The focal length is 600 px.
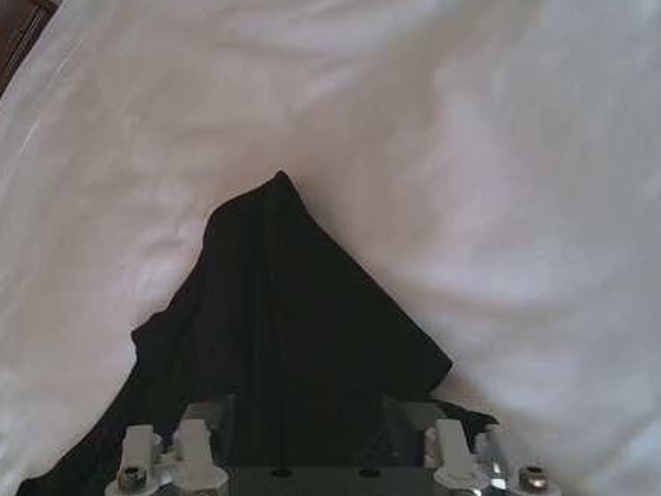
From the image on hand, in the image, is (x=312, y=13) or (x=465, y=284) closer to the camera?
(x=465, y=284)

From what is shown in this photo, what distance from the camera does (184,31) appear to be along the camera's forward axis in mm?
610

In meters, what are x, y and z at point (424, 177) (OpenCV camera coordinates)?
(0.045, -0.034, 0.299)

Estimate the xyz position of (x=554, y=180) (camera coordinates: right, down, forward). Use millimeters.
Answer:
(89, -27, 250)

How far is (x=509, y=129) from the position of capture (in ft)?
0.898

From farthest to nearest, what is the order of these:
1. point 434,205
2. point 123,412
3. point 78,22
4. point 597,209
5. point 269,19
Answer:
point 78,22, point 269,19, point 123,412, point 434,205, point 597,209

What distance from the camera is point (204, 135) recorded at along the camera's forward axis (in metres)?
0.497

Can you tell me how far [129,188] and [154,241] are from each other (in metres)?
0.098

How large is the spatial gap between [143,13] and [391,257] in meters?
0.559

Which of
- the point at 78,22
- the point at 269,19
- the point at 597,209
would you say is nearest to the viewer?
the point at 597,209

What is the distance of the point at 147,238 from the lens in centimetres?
49.4

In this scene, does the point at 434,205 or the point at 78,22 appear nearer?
the point at 434,205

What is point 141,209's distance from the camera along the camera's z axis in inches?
20.57

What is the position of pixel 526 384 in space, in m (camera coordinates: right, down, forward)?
(0.073, 0.051, 0.229)

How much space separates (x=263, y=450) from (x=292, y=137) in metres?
0.213

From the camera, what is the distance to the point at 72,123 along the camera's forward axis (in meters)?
0.772

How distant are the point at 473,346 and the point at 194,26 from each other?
0.481 metres

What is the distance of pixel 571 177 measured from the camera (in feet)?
0.805

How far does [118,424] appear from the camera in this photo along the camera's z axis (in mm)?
419

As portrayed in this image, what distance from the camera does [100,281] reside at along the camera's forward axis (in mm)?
519

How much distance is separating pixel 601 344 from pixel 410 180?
0.407ft

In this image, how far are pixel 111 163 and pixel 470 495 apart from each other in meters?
0.568

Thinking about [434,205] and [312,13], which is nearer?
[434,205]
